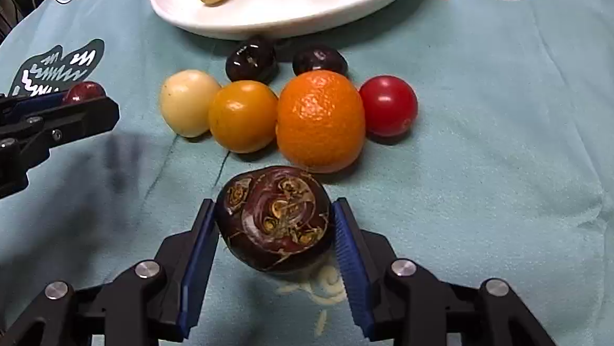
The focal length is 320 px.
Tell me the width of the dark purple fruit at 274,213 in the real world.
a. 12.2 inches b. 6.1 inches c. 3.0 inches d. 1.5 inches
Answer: d
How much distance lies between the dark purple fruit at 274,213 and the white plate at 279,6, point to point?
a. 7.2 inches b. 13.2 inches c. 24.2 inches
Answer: a
